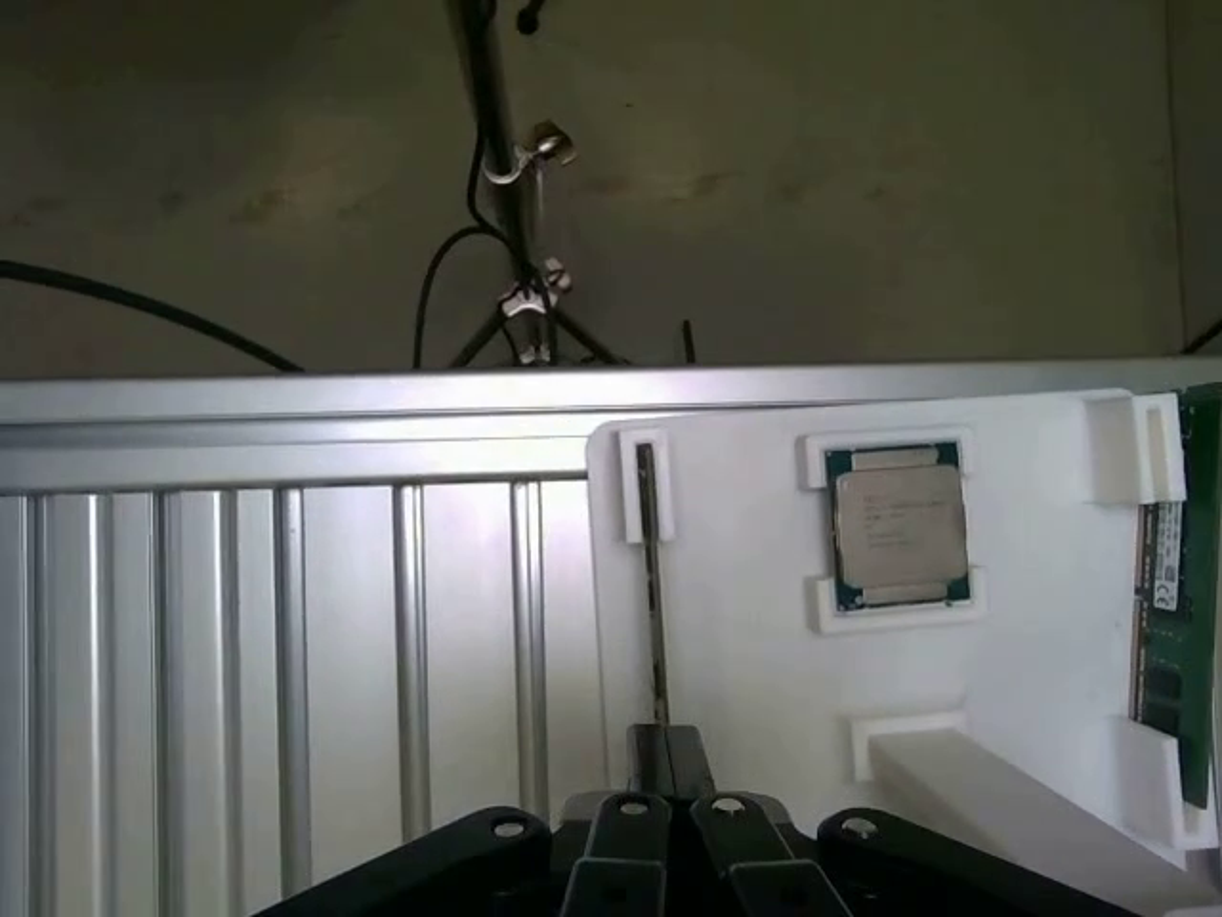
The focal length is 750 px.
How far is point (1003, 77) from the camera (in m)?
1.195
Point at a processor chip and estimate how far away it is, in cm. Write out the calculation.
Location: (898, 495)
Edge pixels: (892, 448), (904, 602)
Size in the image = sqrt((904 - 892)**2 + (602 - 448)**2) = 154 px
Physical size ~ 5.0 cm
Depth = focal length * physical size / size in the image = 750 * 5.0 / 154 = 24.4 cm
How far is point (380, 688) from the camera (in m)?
0.247
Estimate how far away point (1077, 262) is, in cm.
117.8
